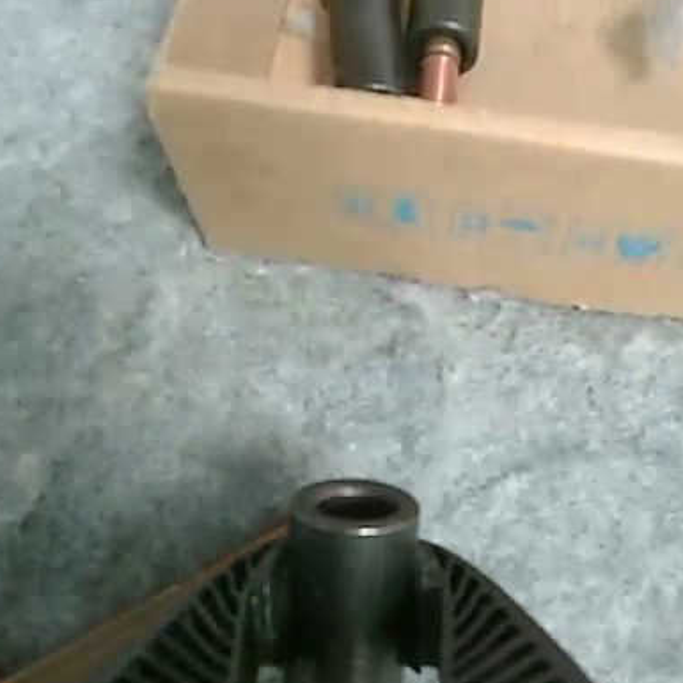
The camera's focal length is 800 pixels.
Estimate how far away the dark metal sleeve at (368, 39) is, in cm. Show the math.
Physical size ≈ 1.6 cm
Endpoints: (330, 41), (401, 38)
Size in pixels = √((401 − 330)² + (41 − 38)²) = 71 px
Depth = focal length × physical size / size in pixels = 800 × 1.6 / 71 = 18.0 cm
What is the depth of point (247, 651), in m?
0.102
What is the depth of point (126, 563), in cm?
15.6
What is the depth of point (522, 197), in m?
0.144
